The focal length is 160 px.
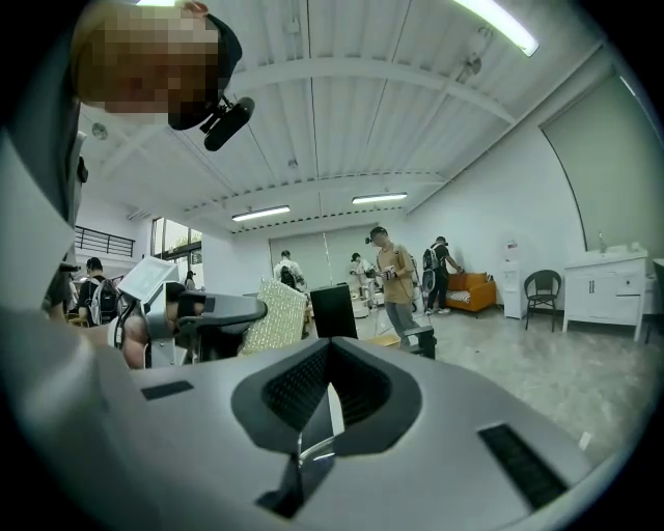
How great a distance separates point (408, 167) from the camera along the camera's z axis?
8.824 ft

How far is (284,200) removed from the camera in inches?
133.80

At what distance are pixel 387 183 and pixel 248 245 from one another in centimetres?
411.3

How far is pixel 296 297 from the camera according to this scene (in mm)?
241

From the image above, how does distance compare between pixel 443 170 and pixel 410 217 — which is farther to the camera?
pixel 410 217

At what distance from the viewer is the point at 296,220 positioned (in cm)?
451.5

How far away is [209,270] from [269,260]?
2105 millimetres

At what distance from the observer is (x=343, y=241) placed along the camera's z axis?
4590mm

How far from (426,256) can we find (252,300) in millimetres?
3607

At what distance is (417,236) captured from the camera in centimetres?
446.0

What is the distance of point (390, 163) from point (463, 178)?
1.674 m

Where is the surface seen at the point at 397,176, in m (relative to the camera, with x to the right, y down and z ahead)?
(1.364, -1.762, 2.869)

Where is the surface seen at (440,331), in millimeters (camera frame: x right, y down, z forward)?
(1755, 1127, 2114)

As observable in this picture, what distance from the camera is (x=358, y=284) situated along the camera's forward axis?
4.494 metres

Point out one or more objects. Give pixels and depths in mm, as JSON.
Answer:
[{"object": "lid", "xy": [330, 406], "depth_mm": 397}]

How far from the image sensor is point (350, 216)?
459.3 centimetres

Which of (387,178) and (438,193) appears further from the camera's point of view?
(438,193)

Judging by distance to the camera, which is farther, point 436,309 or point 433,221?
point 433,221
